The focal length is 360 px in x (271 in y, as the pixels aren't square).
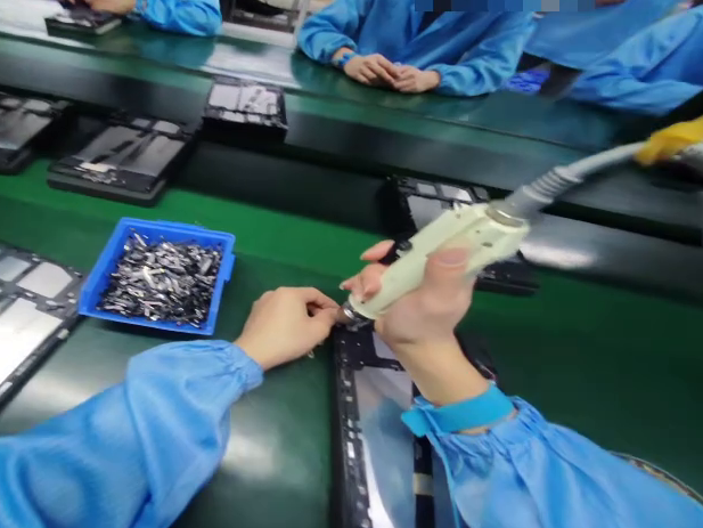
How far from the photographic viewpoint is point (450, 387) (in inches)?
11.28

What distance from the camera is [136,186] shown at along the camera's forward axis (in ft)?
1.429

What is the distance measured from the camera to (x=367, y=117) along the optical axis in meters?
1.032

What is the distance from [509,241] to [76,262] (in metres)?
0.368

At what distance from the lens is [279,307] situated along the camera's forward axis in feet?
1.058

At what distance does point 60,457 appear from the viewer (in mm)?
178

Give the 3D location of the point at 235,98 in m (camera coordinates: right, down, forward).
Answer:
(-0.215, -0.438, 0.658)

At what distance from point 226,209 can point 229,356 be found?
1.009ft

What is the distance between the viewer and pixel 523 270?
576 millimetres

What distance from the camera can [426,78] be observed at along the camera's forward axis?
978 mm

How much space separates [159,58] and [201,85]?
1.639ft

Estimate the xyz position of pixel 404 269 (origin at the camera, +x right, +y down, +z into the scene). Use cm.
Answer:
(3.3, 0.4, 28.2)

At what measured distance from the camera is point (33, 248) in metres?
0.303

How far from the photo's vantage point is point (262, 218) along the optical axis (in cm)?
51.3

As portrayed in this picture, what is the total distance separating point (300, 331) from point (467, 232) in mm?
164

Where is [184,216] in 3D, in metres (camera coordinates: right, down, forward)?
(-0.223, -0.086, 0.456)
